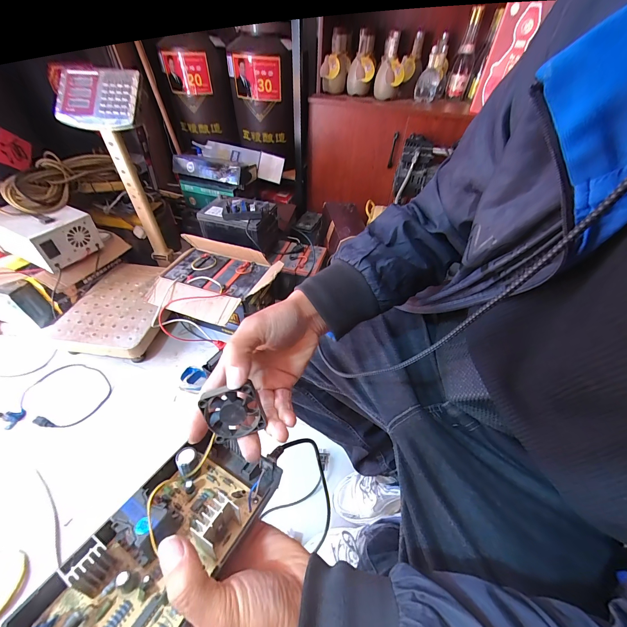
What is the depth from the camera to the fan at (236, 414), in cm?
26.3
